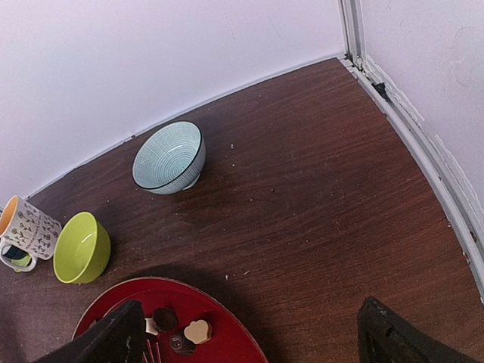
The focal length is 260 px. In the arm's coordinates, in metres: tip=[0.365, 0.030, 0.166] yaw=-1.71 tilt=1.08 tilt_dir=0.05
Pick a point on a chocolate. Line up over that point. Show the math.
Chocolate: at (165, 319)
Spot straight below the gripper: (305, 328)
Offset right in the picture: about -0.149 m
Offset up in the picture: about 0.011 m
Picture right, in the arm's axes = (cos(yaw), sin(yaw)) = (cos(-1.71), sin(-1.71)) = (-0.139, -0.990)
Picture up, in the arm's axes = (-sin(yaw), cos(yaw)) = (0.990, -0.139)
Move = offset right * picture right + offset up * picture up = -0.149 * (-0.139, -0.990) + 0.011 * (0.990, -0.139) = (0.032, 0.146) m
Target = tip + move = (0.365, 0.030) + (0.032, 0.146) = (0.397, 0.176) m
Distance to move = sqrt(0.032^2 + 0.146^2) = 0.149 m
Lined up before moving (within 0.02 m)? 0.149 >= 0.02, so no
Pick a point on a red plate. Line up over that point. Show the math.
Red plate: at (232, 344)
Spot straight below the gripper: (305, 328)
Offset right in the picture: about -0.072 m
Offset up in the picture: about -0.012 m
Picture right, in the arm's axes = (cos(yaw), sin(yaw)) = (cos(-1.71), sin(-1.71)) = (-0.139, -0.990)
Picture up, in the arm's axes = (-sin(yaw), cos(yaw)) = (0.990, -0.139)
Move = offset right * picture right + offset up * picture up = -0.072 * (-0.139, -0.990) + (-0.012) * (0.990, -0.139) = (-0.002, 0.073) m
Target = tip + move = (0.365, 0.030) + (-0.002, 0.073) = (0.363, 0.103) m
Distance to move = sqrt((-0.002)^2 + 0.073^2) = 0.073 m
Lined up before moving (within 0.02 m)? 0.073 >= 0.02, so no
